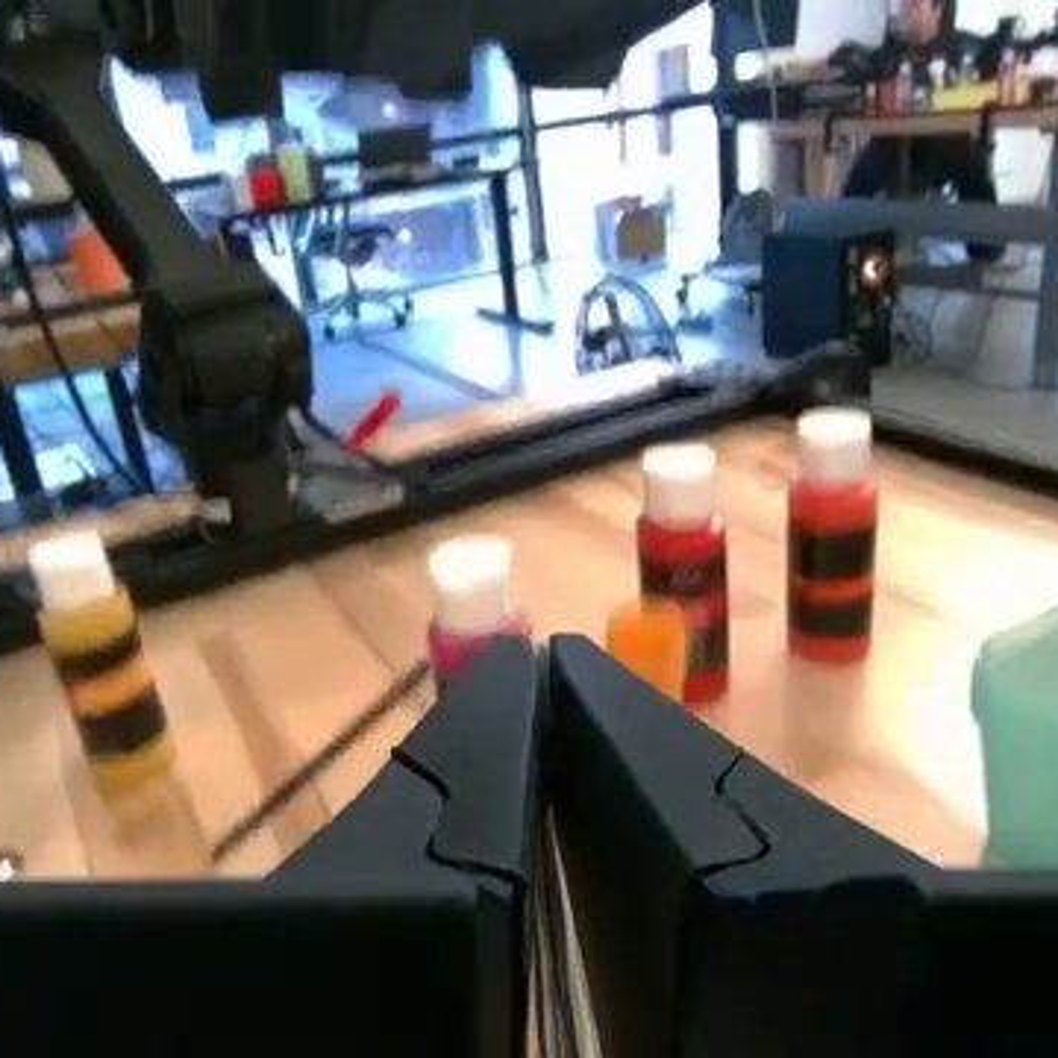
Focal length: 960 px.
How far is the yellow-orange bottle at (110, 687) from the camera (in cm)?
37.7
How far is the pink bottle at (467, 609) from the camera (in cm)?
30.4
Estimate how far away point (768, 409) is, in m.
0.669
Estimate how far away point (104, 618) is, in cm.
35.3
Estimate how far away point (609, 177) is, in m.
5.078
